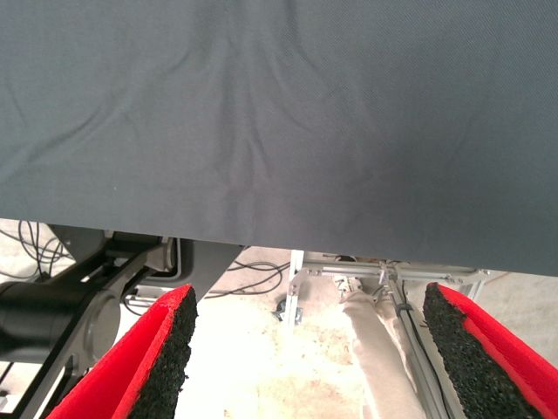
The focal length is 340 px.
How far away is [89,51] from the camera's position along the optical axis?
8.13 inches

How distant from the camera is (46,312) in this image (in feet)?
1.699

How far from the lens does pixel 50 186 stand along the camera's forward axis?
249 millimetres

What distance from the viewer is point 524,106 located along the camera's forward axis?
22.0 centimetres

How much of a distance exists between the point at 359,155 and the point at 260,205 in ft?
0.268

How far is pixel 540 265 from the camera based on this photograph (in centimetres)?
27.8

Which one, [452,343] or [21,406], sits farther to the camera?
[21,406]

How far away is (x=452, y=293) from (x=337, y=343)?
70.02 inches

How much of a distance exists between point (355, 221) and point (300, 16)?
0.146m

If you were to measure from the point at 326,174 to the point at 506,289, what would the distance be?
1456mm

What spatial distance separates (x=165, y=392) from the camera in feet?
0.237

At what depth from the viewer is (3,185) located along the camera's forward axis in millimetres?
249

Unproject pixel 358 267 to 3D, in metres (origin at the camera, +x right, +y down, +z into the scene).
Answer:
(0.315, 0.210, 1.370)

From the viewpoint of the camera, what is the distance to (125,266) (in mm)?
719

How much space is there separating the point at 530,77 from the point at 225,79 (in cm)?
19.5

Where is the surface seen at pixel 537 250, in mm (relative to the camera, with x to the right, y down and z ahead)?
(210, 29, 271)

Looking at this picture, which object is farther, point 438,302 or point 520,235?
point 520,235

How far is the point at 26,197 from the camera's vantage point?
25.4cm

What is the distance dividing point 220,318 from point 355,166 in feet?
5.133

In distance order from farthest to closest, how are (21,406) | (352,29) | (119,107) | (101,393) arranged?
1. (21,406)
2. (119,107)
3. (352,29)
4. (101,393)

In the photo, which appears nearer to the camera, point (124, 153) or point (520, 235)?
point (124, 153)

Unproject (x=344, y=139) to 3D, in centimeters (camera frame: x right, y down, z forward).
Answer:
(4.4, -5.3, 23.3)

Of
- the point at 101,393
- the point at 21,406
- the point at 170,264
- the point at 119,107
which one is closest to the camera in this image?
the point at 101,393
